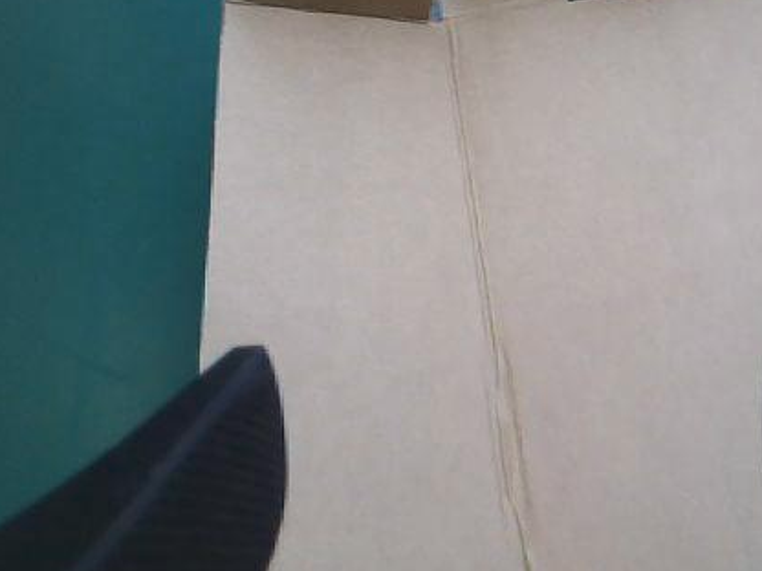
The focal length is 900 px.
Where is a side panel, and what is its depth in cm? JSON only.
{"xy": [352, 319], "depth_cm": 34.1}
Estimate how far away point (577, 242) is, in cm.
34.9
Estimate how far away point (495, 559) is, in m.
0.286
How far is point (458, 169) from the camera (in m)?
0.377
